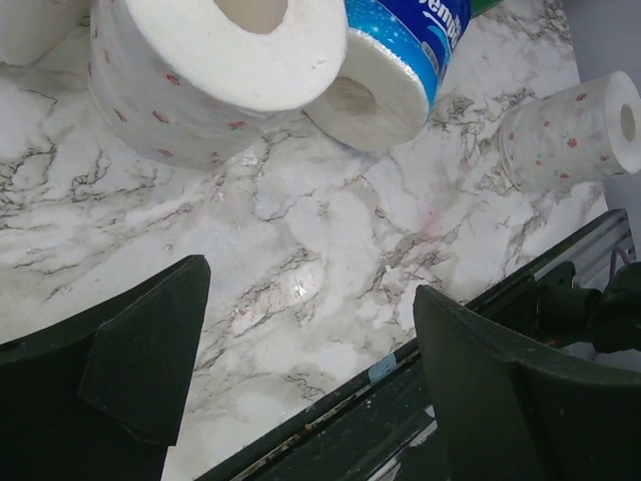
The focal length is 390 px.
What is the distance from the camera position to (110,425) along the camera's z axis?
0.08 meters

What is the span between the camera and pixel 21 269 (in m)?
0.21

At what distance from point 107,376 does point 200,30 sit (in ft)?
0.46

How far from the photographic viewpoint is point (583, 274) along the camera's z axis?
568 mm

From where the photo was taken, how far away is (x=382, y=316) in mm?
353

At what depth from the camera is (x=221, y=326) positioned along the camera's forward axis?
0.890ft

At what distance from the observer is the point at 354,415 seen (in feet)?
1.08

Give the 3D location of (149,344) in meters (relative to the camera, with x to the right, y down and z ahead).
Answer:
(-0.044, 0.025, 0.100)

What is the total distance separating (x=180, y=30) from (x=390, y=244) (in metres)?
0.26

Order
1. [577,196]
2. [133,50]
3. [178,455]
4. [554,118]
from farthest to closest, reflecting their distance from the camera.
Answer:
1. [577,196]
2. [554,118]
3. [178,455]
4. [133,50]

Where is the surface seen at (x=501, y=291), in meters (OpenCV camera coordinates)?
(0.207, 0.053, 0.454)

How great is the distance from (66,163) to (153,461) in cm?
19.3

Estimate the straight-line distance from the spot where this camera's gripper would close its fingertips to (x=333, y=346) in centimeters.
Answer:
18.4

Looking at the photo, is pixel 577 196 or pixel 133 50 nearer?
pixel 133 50

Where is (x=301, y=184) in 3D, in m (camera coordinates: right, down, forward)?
(-0.017, -0.048, 0.315)

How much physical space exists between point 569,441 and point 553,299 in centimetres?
47.3

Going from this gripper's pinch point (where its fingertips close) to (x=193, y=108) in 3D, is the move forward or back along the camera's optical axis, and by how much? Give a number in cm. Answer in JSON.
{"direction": "forward", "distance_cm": 2.5}

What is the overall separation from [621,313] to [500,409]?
1.325 ft

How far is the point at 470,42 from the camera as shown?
0.46m

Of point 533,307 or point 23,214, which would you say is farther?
point 533,307

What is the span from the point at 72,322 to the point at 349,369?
26.7 centimetres

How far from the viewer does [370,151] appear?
0.33 m

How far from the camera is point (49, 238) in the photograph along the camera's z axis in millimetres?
220

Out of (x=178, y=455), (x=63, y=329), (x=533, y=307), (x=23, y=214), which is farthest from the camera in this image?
(x=533, y=307)

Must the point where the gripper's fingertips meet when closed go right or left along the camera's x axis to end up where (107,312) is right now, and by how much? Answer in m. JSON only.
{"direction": "left", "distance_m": 0.047}

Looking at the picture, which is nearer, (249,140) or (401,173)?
(249,140)

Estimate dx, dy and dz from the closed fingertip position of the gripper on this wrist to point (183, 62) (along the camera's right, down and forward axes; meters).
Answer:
(-0.049, -0.091, 0.005)
